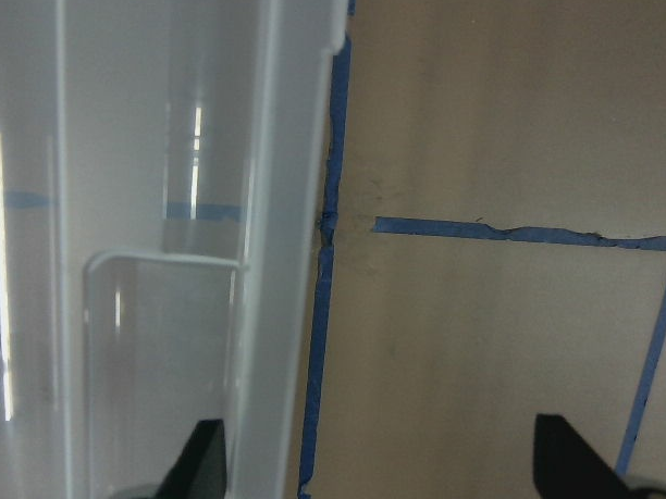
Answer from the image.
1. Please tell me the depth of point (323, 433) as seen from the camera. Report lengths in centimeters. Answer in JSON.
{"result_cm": 35.7}
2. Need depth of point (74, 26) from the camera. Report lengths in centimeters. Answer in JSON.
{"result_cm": 27.6}
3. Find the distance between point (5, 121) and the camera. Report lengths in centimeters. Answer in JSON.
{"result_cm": 28.7}
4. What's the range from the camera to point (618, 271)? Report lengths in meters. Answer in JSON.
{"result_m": 0.334}
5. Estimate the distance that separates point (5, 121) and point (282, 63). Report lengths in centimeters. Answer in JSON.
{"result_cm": 16.0}
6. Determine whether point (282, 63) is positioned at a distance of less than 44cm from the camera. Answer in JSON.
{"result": true}
